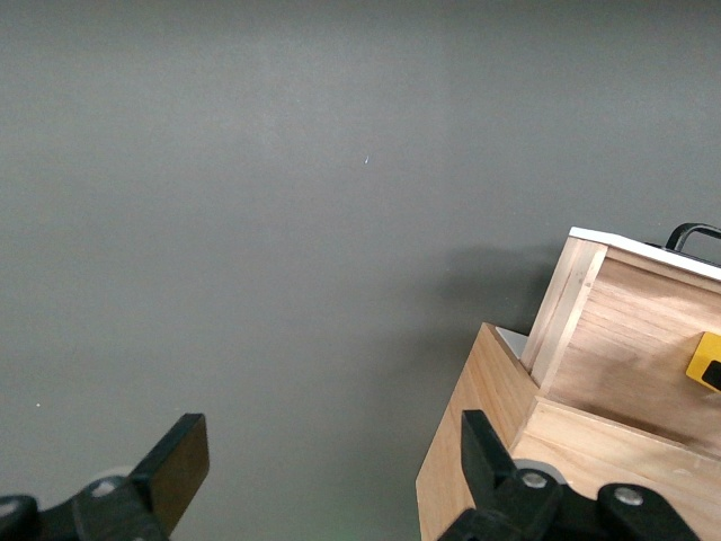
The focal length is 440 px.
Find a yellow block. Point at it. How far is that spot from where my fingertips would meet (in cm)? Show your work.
Where the fingertips would meet: at (336, 440), depth ≈ 16.4 cm
Yellow block: at (704, 369), depth ≈ 44.8 cm
Ahead = object depth - fingertip depth = 44.8 - 16.4 = 28.4 cm
Right of the fingertips ≈ 36.3 cm
Down from the fingertips ≈ 3.5 cm
Straight-line distance = √(ahead² + right² + down²) = √(28.4² + 36.3² + 3.5²) = 46.2 cm
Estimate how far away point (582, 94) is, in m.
0.502
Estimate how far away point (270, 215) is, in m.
0.549
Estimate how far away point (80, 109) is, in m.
0.532
